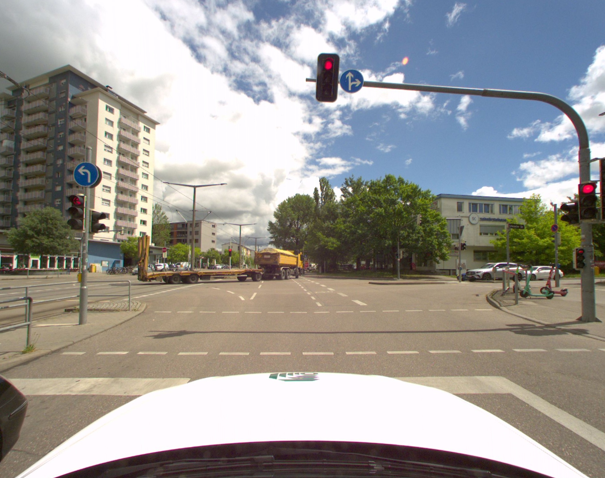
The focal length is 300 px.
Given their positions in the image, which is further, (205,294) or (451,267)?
(451,267)

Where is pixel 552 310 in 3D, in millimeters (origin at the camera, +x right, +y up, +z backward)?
(6845, -1954, -8426)

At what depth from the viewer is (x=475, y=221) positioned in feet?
135

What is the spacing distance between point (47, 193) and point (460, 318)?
260 ft

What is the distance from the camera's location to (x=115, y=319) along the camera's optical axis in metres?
7.47

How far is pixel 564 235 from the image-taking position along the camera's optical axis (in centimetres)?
3571

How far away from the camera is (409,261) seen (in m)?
51.0

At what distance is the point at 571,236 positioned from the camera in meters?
35.5

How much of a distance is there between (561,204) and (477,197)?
125 feet

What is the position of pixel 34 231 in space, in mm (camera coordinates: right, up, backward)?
(-35035, 905, -37890)

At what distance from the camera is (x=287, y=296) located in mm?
13393

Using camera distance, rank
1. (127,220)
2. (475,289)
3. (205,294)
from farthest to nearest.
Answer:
(127,220), (475,289), (205,294)

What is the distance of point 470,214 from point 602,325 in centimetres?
3865

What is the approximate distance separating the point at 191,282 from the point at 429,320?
18.7 metres

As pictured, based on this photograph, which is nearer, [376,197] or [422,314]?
[422,314]

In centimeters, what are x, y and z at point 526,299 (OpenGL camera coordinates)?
(764, -208, -1050)

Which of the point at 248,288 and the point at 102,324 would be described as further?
the point at 248,288

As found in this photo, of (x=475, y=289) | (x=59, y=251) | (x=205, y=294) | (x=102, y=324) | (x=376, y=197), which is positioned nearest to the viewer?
(x=102, y=324)

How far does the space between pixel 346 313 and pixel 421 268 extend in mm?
39438

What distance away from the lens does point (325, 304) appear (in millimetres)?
10547

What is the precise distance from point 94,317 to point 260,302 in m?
5.27

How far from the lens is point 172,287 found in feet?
62.9

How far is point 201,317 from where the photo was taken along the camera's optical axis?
8.03 m
